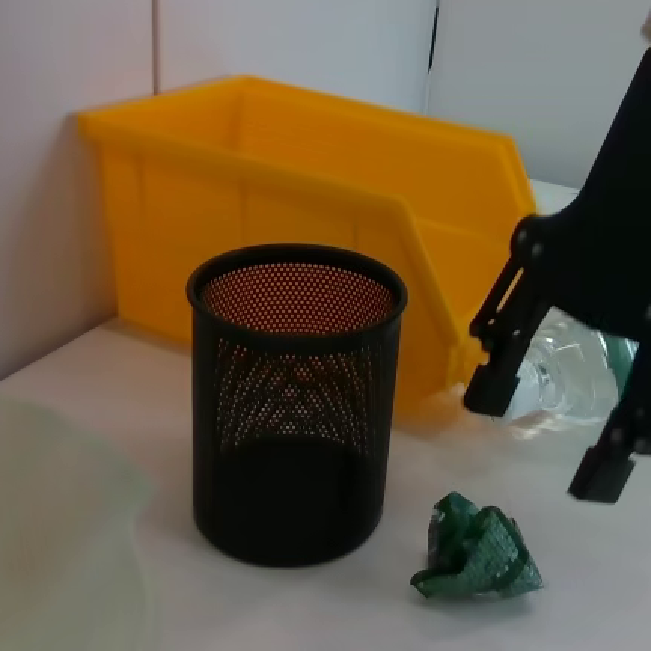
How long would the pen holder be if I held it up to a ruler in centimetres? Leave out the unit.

12.9

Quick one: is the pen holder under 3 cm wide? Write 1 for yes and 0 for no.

0

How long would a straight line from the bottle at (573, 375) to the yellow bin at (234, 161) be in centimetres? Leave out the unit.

19.1

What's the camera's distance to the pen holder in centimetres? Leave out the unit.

39.2

